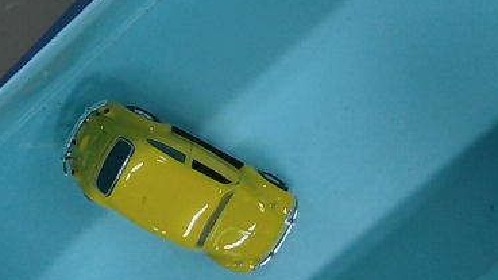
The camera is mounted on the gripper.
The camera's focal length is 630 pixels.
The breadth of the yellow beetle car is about 1.9 inches.
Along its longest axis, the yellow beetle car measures 4.4 inches.
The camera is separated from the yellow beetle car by 10.7 inches.
